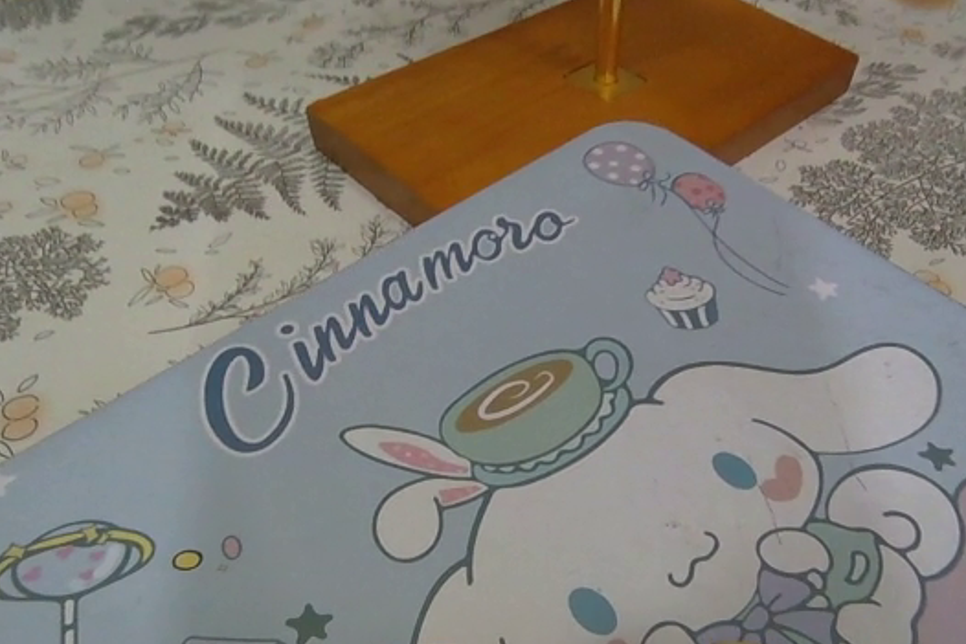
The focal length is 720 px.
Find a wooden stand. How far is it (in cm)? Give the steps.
Pixel: (715, 70)
Opposite edges: (316, 141), (829, 43)
Size in the image = √((829 - 316)² + (141 - 43)²) = 522 px
Real size ≈ 23.0 cm
Distance from the camera = focal length × real size / size in the image = 720 × 23.0 / 522 = 31.7 cm
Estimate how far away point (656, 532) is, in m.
0.120
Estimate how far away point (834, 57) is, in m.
0.318
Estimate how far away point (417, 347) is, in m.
0.141
